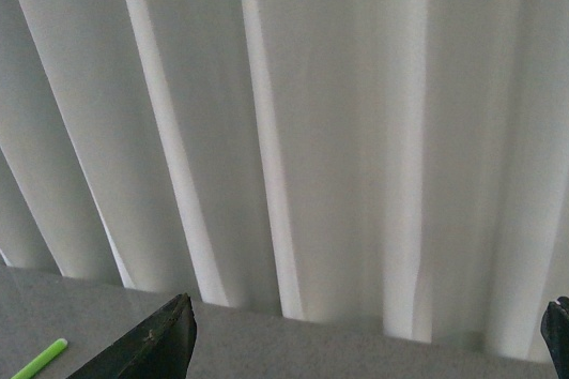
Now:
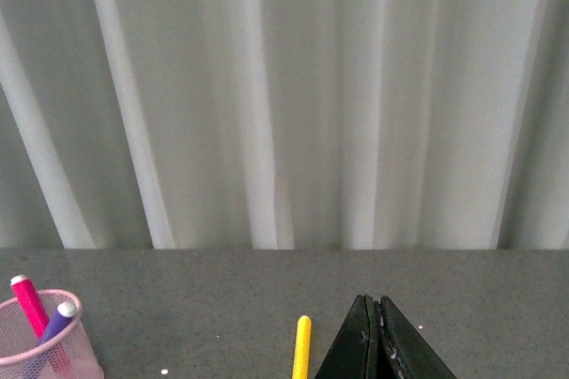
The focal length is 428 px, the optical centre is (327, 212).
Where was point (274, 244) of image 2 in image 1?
[408, 332]
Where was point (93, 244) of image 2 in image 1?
[227, 302]
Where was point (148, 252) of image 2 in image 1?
[277, 320]
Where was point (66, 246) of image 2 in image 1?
[204, 299]
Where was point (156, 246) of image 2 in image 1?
[285, 315]
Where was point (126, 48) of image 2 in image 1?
[277, 129]
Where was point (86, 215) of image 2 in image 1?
[223, 276]
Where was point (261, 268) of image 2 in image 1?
[392, 363]
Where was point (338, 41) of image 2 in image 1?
[512, 122]
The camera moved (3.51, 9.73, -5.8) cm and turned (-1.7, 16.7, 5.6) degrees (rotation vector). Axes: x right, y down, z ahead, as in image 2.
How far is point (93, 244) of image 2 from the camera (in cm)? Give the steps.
Match in image 1: (227, 302)
Lens distortion: small
With the camera's turn undone = (227, 302) rotated by (1.7, -16.7, -5.6) degrees = (93, 315)
Shift in y = 315 − 244 = 71 px
Pixels from centre = 315 − 212 = 103 px
Depth = (focal length × move down − pixels from centre × move ahead) ÷ shift = (428 × 9.73 − 103 × (-5.8)) ÷ 71 = (4164.44 − (-597.4)) ÷ 71 = 4761.84 ÷ 71 = 67.1 cm
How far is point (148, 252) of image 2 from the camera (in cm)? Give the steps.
Match in image 1: (277, 320)
Lens distortion: small
With the camera's turn undone = (277, 320) rotated by (1.7, -16.7, -5.6) degrees = (155, 325)
Shift in y = 325 − 252 = 73 px
Pixels from centre = 325 − 212 = 113 px
Depth = (focal length × move down − pixels from centre × move ahead) ÷ shift = (428 × 9.73 − 113 × (-5.8)) ÷ 73 = (4164.44 − (-655.4)) ÷ 73 = 4819.84 ÷ 73 = 66.0 cm
